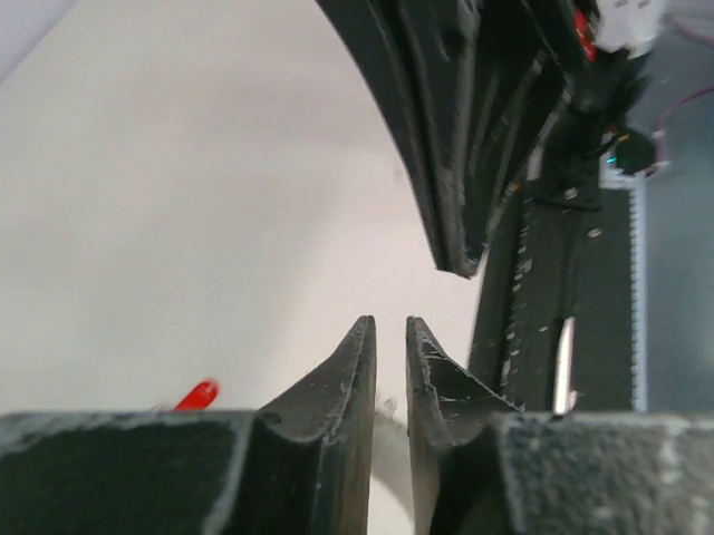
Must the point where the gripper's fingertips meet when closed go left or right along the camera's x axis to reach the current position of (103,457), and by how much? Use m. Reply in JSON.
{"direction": "left", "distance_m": 0.028}

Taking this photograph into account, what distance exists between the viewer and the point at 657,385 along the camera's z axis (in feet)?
1.371

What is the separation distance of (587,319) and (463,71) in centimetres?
39.2

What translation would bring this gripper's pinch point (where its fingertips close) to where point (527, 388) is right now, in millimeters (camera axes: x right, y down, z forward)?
(147, 94, 282)

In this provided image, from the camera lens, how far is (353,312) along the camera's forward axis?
1.606ft

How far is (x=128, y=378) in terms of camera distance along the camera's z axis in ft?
1.562

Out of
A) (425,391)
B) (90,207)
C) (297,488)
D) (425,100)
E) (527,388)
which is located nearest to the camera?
(297,488)

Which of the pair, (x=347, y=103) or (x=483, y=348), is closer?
(x=483, y=348)

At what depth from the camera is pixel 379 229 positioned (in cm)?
53.5

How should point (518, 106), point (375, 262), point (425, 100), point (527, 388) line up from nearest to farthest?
point (425, 100)
point (518, 106)
point (527, 388)
point (375, 262)

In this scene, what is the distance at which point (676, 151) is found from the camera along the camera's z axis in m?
0.548

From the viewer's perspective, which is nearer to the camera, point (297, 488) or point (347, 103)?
point (297, 488)

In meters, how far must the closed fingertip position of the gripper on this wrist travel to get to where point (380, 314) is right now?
0.337

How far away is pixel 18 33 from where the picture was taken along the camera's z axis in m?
0.731

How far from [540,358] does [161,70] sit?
0.634 metres

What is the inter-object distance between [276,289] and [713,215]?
1.596ft

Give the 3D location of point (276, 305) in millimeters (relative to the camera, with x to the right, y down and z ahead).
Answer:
(-82, 39, 499)

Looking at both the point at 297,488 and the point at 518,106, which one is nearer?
the point at 297,488

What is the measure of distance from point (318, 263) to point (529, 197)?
0.249m

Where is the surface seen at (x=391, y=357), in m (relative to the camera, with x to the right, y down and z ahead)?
(0.034, 0.087, 0.462)

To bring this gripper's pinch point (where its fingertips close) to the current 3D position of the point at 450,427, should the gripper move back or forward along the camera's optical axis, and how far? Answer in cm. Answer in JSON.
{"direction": "back", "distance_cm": 8.1}

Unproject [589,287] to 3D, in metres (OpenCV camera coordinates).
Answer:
(0.238, 0.020, 0.472)

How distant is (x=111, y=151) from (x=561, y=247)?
55.9 cm

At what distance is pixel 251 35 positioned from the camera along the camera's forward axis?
2.377 feet

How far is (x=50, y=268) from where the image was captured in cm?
54.8

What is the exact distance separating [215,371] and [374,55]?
0.390 m

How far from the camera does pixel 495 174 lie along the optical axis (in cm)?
17.1
